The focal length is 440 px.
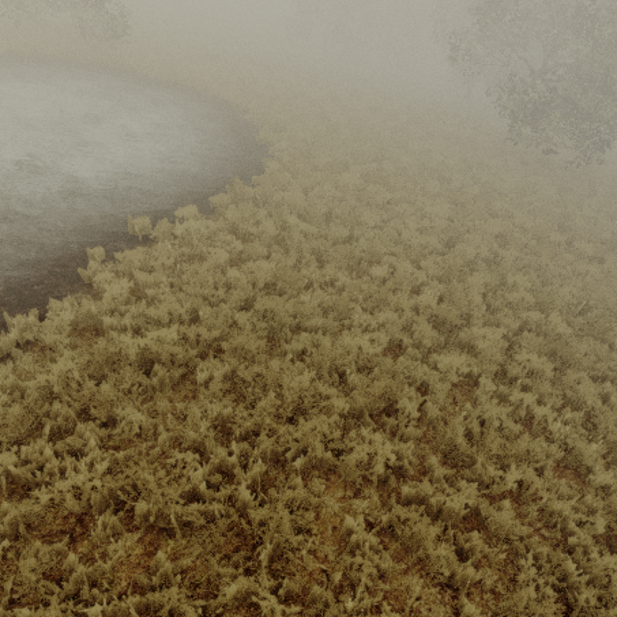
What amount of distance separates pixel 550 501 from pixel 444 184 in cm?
1314

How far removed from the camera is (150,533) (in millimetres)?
4583

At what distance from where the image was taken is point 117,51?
923 inches

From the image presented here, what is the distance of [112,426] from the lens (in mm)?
5541

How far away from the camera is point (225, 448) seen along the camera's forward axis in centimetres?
512

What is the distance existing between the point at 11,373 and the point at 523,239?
12628mm

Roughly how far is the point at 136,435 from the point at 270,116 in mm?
16258

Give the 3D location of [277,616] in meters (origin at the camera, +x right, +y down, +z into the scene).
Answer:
(-0.27, 2.75, 3.88)

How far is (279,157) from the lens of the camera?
15209 millimetres

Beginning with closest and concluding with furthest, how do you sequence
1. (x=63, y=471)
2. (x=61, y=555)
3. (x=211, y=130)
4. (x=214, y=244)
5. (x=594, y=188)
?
(x=61, y=555) < (x=63, y=471) < (x=214, y=244) < (x=211, y=130) < (x=594, y=188)

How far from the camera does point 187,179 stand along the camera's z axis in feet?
41.4

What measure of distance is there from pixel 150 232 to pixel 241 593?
7002 mm

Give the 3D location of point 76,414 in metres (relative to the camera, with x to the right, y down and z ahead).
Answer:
(-2.84, 1.31, 5.54)

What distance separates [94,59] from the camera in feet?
72.1

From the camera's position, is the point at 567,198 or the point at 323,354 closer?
the point at 323,354

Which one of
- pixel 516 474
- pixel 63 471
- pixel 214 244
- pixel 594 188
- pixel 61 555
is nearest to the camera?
pixel 61 555

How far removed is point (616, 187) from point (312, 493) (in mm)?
24589

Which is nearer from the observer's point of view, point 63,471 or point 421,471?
point 63,471

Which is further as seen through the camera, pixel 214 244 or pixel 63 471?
pixel 214 244

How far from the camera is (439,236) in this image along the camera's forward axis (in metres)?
11.7
